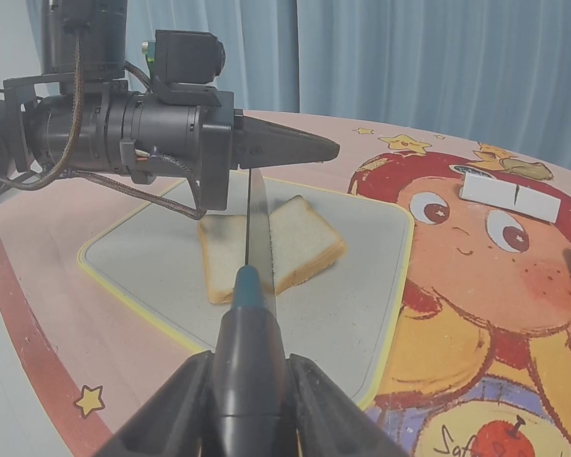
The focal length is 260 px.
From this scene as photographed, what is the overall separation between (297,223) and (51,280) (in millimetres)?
218

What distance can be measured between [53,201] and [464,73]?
1.125m

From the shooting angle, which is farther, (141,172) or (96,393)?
(141,172)

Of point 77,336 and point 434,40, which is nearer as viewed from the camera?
point 77,336

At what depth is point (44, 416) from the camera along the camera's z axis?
0.092m

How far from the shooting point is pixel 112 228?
23.0 centimetres

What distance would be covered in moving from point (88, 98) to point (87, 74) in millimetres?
15

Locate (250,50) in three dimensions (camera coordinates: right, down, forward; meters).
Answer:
(-0.131, -0.749, 0.965)

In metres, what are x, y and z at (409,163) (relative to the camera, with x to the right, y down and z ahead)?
(0.168, -0.086, 0.335)

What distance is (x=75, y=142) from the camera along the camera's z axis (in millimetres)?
111

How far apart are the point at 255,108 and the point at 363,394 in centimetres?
120.2

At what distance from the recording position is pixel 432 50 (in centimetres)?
71.3

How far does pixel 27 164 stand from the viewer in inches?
4.50

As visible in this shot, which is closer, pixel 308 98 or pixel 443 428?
pixel 443 428

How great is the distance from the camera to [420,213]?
9.56 inches

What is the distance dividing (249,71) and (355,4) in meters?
0.514

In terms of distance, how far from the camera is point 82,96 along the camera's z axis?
107 millimetres

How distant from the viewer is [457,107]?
0.782m

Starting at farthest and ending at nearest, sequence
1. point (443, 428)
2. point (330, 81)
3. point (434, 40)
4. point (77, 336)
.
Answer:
point (330, 81) → point (434, 40) → point (77, 336) → point (443, 428)

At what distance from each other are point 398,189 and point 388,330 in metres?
0.179

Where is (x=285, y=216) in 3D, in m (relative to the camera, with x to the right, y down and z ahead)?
(0.000, -0.009, 0.209)

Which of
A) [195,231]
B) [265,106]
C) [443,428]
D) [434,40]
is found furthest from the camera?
[265,106]

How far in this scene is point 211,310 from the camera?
158mm
